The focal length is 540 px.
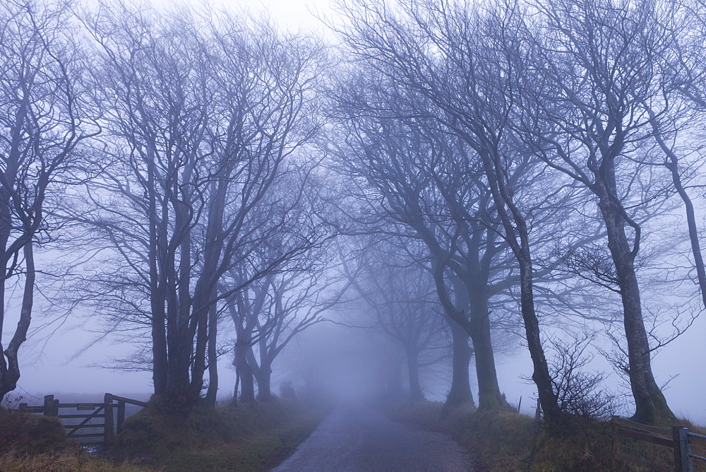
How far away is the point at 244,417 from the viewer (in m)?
20.0

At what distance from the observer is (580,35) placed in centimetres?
1109

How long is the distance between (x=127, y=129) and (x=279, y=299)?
1653 cm

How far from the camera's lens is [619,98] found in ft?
34.1

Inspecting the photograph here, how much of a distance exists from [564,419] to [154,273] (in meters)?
11.5

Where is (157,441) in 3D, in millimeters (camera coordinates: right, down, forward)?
(-4950, 5200, 13602)

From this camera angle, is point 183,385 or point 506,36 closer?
point 506,36

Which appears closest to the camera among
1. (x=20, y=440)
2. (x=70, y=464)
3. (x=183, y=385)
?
(x=70, y=464)

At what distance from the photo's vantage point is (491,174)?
12930 mm

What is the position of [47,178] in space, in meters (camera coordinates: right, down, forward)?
(-6.01, -1.13, 10.59)

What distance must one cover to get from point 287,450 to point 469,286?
843cm

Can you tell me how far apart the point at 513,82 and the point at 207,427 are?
1279cm

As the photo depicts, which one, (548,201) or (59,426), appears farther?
(548,201)

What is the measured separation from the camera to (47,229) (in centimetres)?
1029

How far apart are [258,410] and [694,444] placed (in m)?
18.7

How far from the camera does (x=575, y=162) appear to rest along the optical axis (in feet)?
55.8

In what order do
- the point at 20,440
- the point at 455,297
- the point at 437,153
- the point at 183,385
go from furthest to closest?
the point at 455,297 → the point at 437,153 → the point at 183,385 → the point at 20,440

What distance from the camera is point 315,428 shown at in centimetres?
2267

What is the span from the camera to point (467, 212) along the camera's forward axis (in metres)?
18.8

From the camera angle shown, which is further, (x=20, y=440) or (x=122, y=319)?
(x=122, y=319)

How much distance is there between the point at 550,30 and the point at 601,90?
6.51ft

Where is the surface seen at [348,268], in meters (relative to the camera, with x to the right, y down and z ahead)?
(-0.26, 1.86, 30.58)

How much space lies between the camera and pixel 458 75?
497 inches
